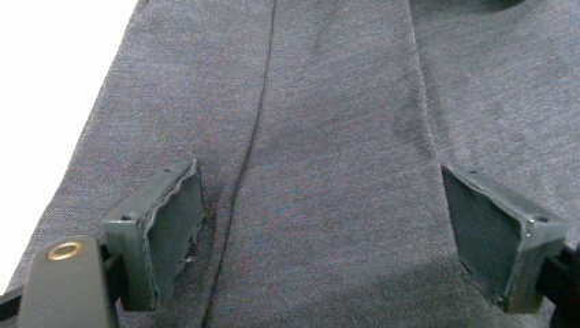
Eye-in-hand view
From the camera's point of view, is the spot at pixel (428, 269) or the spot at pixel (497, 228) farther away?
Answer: spot at pixel (428, 269)
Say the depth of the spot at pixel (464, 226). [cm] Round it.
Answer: 8
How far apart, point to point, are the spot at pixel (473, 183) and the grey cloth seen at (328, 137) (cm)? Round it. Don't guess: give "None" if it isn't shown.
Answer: 8
